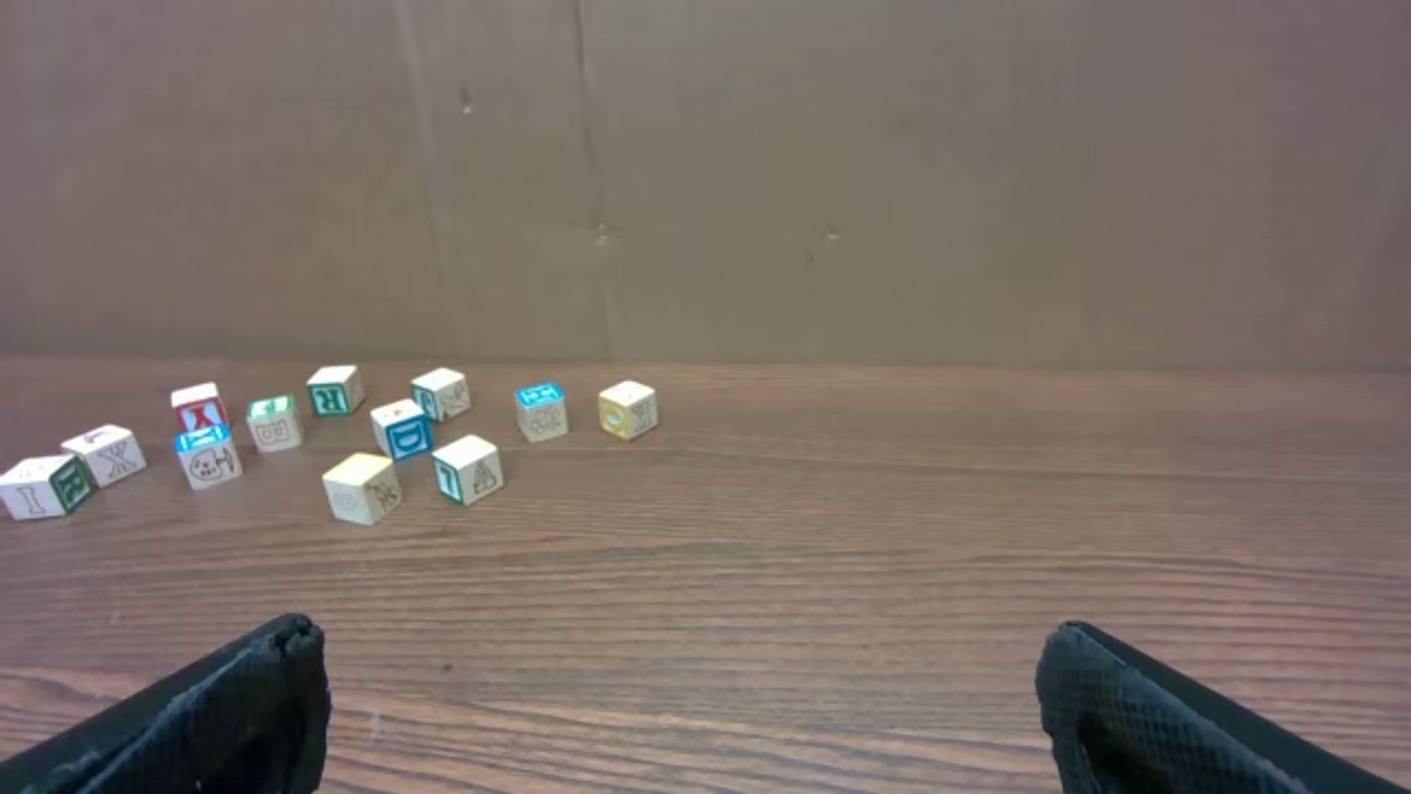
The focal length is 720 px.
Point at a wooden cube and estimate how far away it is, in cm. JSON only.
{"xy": [360, 484], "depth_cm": 42.9}
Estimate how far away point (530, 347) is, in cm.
66.5
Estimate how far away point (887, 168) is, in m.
0.558
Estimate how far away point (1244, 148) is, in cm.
52.1
